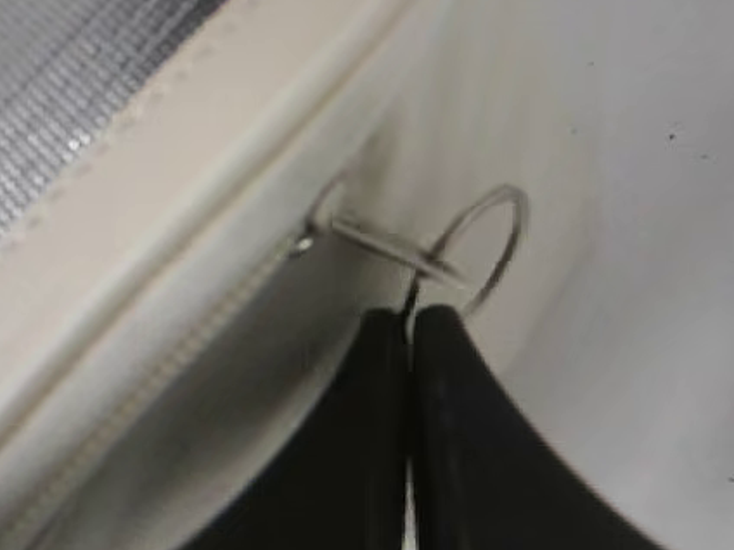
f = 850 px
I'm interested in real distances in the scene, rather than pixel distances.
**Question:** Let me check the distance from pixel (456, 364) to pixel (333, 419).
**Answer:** 17 mm.

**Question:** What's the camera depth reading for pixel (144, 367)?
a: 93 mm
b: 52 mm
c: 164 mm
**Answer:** a

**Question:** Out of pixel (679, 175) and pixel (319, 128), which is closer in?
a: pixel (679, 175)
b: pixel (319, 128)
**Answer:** b

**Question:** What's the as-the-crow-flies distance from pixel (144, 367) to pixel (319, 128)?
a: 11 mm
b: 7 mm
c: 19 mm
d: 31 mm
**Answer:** d

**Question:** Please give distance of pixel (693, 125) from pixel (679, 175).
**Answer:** 13 mm.

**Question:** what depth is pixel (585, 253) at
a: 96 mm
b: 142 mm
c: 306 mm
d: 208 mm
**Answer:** d

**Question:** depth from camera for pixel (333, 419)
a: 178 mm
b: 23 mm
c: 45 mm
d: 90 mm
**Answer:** d

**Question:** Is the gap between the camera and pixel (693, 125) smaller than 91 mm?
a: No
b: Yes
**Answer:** a

